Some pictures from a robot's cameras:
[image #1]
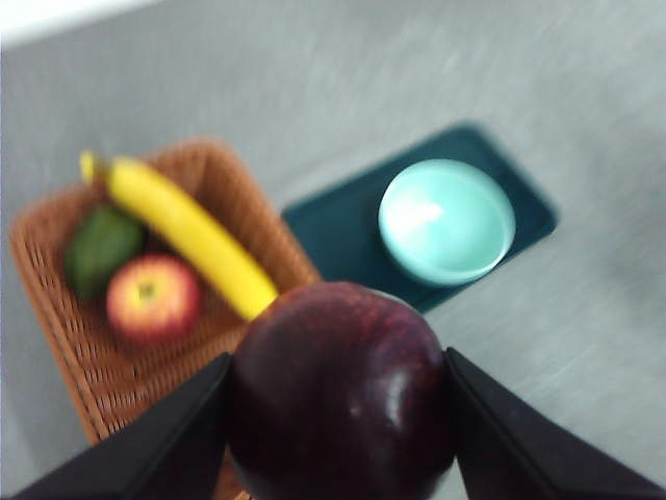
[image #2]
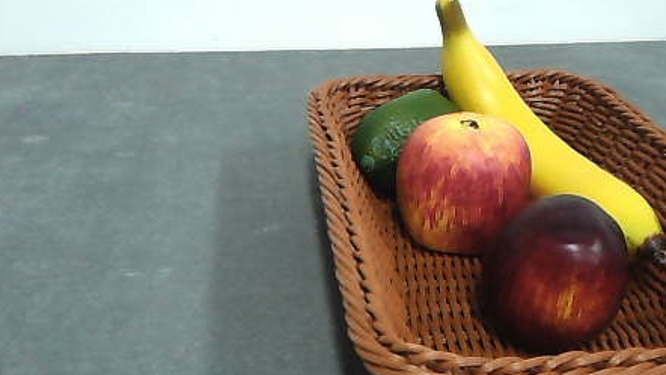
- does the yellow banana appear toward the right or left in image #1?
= left
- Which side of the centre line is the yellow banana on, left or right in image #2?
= right
